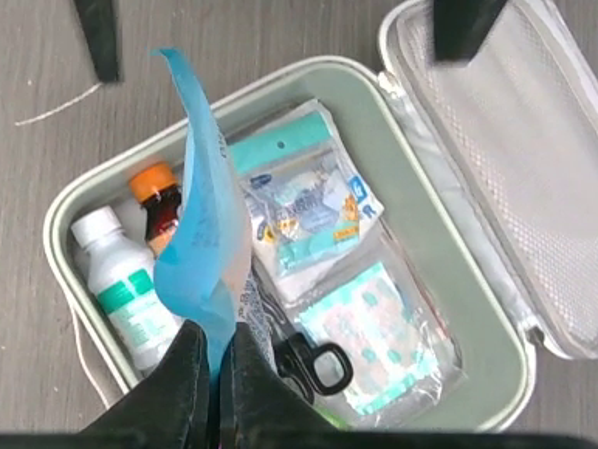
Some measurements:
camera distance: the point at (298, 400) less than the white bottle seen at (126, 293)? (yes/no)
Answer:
Yes.
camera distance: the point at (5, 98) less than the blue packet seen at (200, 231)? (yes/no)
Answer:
No.
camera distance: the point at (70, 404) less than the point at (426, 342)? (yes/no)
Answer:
Yes.
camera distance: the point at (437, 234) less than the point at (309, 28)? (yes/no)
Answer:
Yes.
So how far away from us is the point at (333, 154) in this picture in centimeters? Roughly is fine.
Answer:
~42 cm.
